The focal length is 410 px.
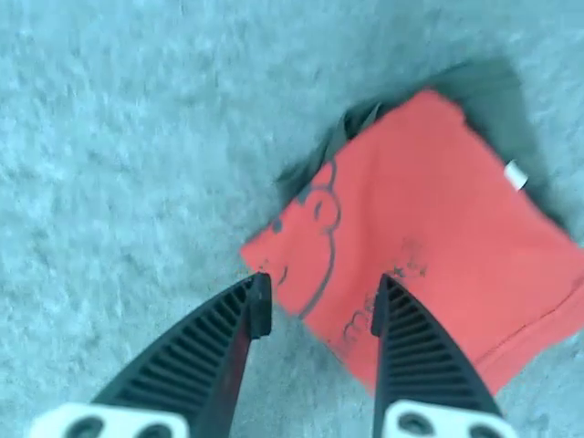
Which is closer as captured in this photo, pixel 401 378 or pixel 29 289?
pixel 401 378

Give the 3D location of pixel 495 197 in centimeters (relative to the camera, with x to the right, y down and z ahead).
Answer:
(10.4, -1.2, 22.1)

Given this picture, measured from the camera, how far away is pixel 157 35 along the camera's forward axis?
0.251m

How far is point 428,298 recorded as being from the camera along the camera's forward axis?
0.790 feet

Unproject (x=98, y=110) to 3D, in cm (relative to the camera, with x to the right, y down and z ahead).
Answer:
(-12.4, -6.7, 25.4)

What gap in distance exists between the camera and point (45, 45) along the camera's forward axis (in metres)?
0.249

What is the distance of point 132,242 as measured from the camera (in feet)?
0.866

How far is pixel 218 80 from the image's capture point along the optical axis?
10.06 inches

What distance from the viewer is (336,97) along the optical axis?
10.24 inches

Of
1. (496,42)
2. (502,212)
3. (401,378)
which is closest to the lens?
(401,378)

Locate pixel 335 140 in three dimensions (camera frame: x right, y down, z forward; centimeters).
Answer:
(2.0, -4.6, 24.0)

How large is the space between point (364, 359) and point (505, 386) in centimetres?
12.1

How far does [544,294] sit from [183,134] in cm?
23.3

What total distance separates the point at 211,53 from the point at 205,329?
0.200m

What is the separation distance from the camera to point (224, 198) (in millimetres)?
263

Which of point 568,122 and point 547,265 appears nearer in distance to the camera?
point 547,265

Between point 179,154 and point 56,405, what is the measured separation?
0.188 m

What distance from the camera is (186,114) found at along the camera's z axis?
256 millimetres

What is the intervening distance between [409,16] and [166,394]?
0.256 metres

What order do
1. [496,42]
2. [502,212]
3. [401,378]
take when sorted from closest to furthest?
[401,378] → [502,212] → [496,42]

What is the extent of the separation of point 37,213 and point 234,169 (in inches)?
4.95

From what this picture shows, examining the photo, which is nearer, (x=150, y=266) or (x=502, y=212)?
(x=502, y=212)

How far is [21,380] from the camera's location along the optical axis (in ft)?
0.893
